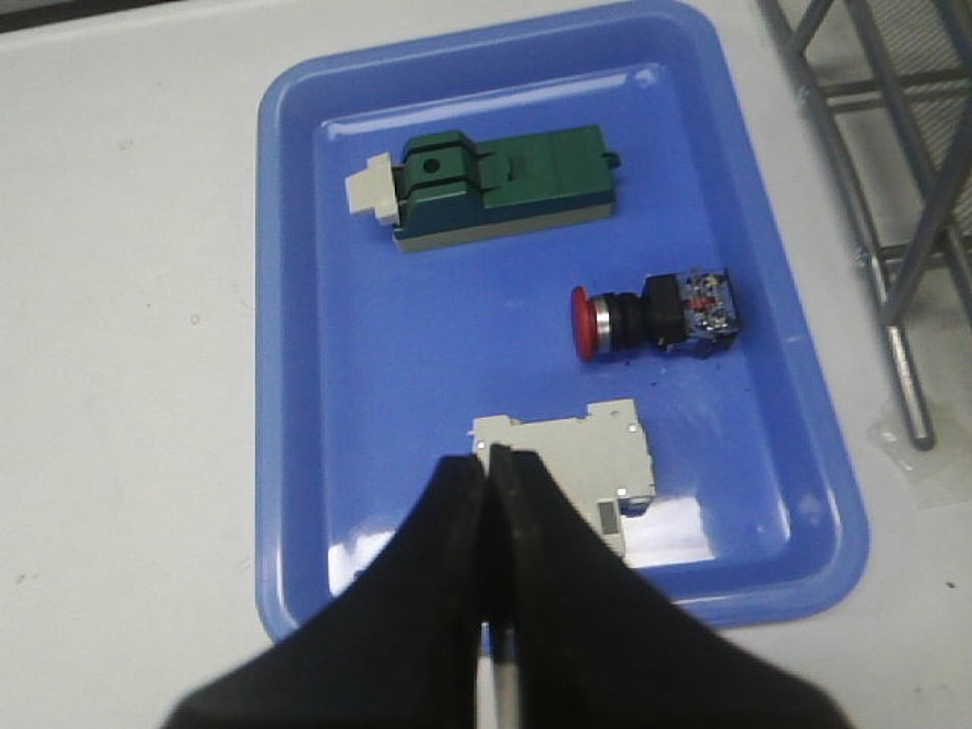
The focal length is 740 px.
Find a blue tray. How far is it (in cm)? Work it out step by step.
Location: (386, 348)
Edge pixels: (259, 324), (801, 309)
Size in the image = √((801 − 259)² + (324 − 309)²) = 542 px
Real size ≈ 26.3 cm
Distance = focal length × real size ÷ size in the image = 740 × 26.3 ÷ 542 = 35.9 cm
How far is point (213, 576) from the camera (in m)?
0.365
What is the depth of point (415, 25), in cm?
47.7
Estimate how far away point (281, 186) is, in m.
0.411
